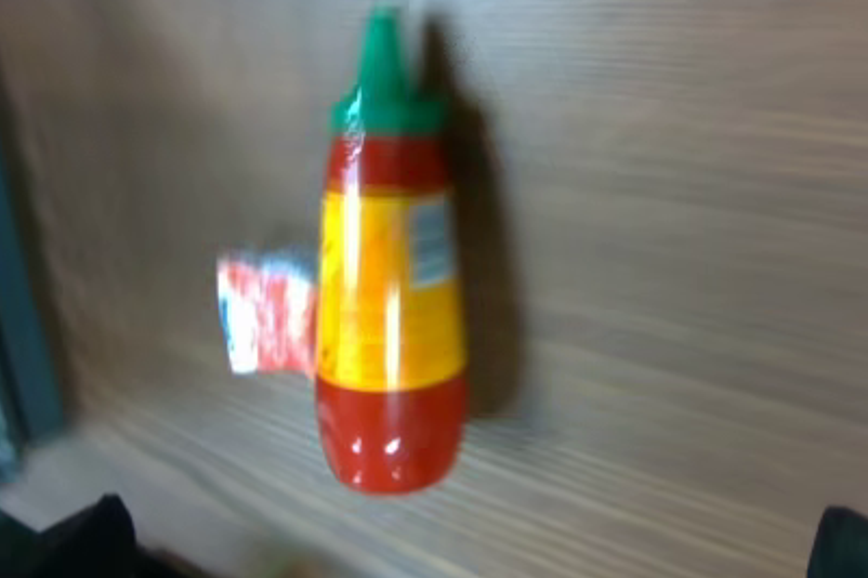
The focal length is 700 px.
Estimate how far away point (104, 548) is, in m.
0.087
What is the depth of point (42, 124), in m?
0.416
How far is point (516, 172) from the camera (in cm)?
26.7
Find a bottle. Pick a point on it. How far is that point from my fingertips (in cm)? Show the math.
Where the fingertips would meet: pixel (470, 539), depth ≈ 9.5 cm
Bottle: pixel (388, 347), depth ≈ 26.1 cm
Forward = object depth − fingertip depth = 26.1 − 9.5 = 16.6 cm
Right of the fingertips ≈ -3.1 cm
Down from the fingertips ≈ -1.0 cm
Distance = √(forward² + right² + down²) = √(16.6² + (-3.1)² + (-1.0)²) = 16.9 cm
